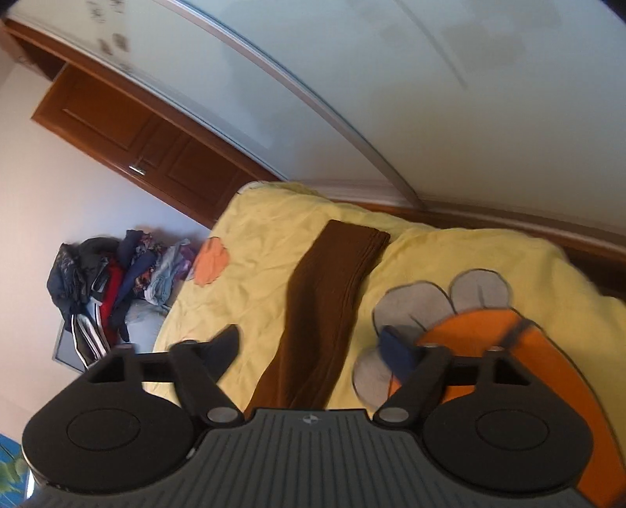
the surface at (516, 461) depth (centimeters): 3.5
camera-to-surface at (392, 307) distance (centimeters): 15.6
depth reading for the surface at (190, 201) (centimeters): 210.7
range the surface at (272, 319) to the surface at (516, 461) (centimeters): 20.4
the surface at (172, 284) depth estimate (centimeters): 181.4
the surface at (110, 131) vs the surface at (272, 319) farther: surface at (110, 131)
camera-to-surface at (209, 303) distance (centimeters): 35.3
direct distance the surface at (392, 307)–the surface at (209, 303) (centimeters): 26.4
